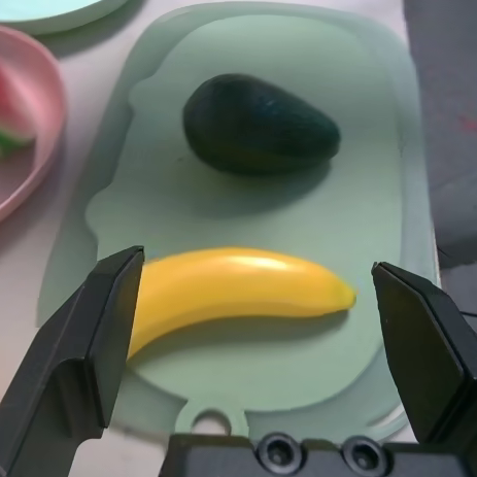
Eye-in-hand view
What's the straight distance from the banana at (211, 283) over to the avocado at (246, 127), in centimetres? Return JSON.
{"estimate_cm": 8.7}
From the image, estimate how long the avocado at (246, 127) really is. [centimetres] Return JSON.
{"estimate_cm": 9.1}
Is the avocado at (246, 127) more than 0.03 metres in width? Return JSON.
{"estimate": true}
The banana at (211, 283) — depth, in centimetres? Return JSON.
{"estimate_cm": 19.0}
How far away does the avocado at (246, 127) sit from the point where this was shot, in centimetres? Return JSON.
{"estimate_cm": 21.5}
